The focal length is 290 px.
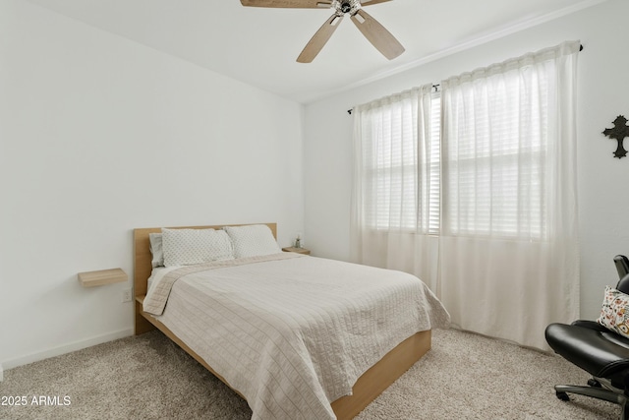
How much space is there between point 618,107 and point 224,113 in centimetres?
345

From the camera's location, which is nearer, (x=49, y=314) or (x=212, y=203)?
(x=49, y=314)

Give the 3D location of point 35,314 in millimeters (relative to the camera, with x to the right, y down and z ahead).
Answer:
(-2087, 781, 2152)

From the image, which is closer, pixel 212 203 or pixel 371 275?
pixel 371 275

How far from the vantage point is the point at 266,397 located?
1200 mm

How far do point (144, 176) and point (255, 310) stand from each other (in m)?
1.93

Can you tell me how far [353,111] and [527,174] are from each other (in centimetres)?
197

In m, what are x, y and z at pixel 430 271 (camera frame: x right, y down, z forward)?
(1.18, 0.63, 2.90)

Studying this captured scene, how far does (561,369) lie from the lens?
6.60ft

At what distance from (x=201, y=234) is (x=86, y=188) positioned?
98 centimetres

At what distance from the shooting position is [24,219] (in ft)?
6.87

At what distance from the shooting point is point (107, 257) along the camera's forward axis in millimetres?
2486

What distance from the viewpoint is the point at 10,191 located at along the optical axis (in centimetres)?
204

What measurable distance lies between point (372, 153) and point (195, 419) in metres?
2.86

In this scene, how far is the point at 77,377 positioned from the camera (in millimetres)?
1913

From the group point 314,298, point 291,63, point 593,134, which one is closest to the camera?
point 314,298

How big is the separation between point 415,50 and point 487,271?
7.08 ft

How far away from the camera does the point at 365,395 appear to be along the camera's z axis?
1629 mm

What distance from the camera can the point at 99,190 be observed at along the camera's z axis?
2.43m

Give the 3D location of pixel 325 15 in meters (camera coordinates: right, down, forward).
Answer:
(0.09, -1.51, 2.23)

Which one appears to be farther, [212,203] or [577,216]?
[212,203]

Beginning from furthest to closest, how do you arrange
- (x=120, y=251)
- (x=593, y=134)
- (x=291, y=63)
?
(x=291, y=63)
(x=120, y=251)
(x=593, y=134)

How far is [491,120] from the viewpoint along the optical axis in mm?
2500
